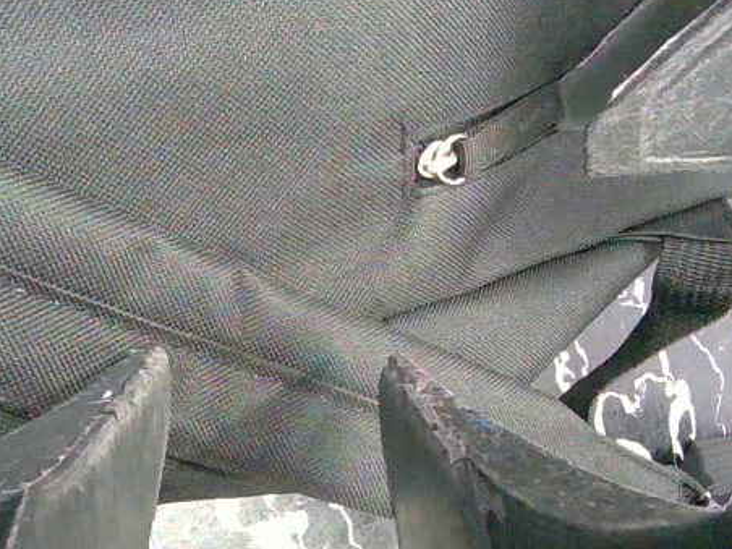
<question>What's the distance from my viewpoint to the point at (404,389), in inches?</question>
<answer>Somewhere near 5 inches.</answer>
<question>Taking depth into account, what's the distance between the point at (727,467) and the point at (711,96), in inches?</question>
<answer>About 10 inches apart.</answer>
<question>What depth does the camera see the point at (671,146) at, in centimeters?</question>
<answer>It's roughly 16 centimeters from the lens.</answer>
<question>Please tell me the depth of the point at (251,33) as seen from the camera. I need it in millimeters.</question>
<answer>That's 144 millimeters.</answer>
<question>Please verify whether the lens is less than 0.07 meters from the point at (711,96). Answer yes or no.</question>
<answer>no</answer>
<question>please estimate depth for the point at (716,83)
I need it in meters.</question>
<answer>Close to 0.16 meters.</answer>
